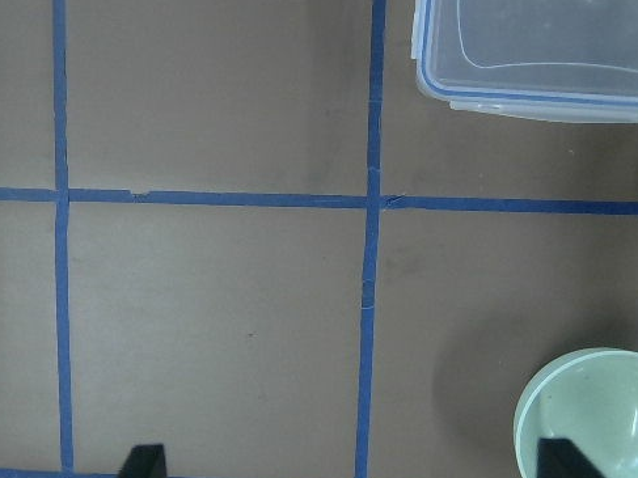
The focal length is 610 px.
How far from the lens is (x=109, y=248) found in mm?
482

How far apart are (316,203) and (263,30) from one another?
137mm

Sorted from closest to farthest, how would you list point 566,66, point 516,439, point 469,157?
1. point 566,66
2. point 516,439
3. point 469,157

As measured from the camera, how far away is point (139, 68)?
465 mm

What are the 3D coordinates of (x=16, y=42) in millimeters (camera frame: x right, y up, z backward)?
(-234, 152, -463)

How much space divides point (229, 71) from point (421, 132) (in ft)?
0.504

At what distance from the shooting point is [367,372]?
1.619ft

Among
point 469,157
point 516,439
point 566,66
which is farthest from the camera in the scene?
point 469,157

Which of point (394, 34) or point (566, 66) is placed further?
point (394, 34)

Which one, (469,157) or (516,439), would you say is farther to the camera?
(469,157)

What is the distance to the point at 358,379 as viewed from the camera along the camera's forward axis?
0.494m

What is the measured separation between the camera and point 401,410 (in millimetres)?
497

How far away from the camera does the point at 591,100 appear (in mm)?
387

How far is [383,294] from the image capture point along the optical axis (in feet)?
1.590

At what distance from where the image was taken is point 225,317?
0.489m

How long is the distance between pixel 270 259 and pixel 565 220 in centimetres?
23.0

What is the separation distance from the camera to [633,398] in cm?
48.2

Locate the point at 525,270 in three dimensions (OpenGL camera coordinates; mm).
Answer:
(162, -25, -481)

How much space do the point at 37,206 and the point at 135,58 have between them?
14.1 cm

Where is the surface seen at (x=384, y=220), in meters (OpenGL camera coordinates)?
(0.051, 0.014, -0.477)

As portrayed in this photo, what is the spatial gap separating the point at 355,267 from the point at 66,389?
0.259 meters

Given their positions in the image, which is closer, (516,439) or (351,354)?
(516,439)

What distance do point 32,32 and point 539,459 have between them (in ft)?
1.536
